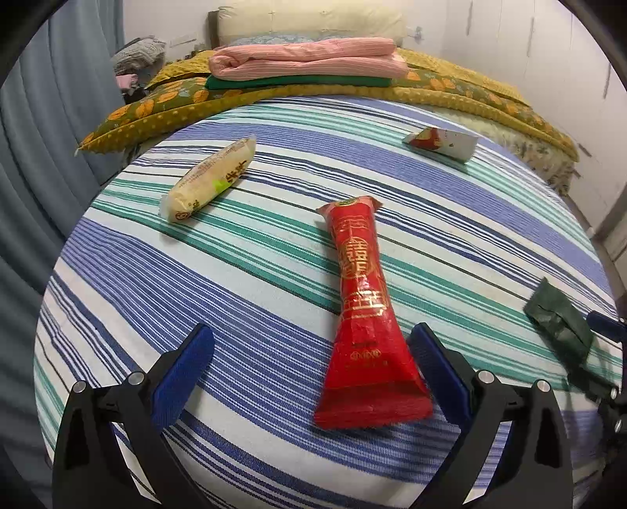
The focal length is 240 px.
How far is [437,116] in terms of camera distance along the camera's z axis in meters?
0.32

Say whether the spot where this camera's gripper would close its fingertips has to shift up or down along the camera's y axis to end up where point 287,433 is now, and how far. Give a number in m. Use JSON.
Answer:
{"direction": "down", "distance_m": 0.040}

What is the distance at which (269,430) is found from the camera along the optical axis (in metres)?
0.09

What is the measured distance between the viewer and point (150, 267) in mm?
135

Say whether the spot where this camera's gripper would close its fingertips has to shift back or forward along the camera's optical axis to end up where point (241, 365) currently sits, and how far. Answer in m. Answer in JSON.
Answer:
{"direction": "back", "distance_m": 0.026}

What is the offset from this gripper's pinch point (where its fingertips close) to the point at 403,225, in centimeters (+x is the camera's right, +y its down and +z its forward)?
(6.4, -6.1, 2.8)

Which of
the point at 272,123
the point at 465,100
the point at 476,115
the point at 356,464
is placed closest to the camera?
the point at 356,464

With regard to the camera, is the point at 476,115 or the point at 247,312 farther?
the point at 476,115

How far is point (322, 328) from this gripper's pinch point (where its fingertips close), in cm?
1.5

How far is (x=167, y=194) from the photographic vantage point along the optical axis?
13.6 centimetres

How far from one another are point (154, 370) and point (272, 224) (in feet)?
0.37

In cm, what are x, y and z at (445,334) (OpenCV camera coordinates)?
(7.3, 3.9, 11.3)

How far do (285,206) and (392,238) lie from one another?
0.08m

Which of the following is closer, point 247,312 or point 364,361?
point 364,361

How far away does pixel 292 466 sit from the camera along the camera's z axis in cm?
7.6

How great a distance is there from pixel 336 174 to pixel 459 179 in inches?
5.14

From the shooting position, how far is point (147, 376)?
6.4cm

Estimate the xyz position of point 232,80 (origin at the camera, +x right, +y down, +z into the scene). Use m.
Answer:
(-0.126, -0.285, 0.281)

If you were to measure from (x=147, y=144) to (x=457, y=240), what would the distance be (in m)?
0.46

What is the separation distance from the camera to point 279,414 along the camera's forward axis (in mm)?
91

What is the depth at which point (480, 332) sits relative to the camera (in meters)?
0.11

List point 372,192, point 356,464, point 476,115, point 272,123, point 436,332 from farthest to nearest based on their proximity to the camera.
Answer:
point 476,115 → point 272,123 → point 372,192 → point 436,332 → point 356,464

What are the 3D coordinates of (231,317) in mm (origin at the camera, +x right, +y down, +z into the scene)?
(-42, 29, 118)

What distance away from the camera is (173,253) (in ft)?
0.47

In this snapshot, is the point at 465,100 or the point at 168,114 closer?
the point at 168,114

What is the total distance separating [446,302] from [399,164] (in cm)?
14.4

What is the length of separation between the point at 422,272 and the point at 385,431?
9.3cm
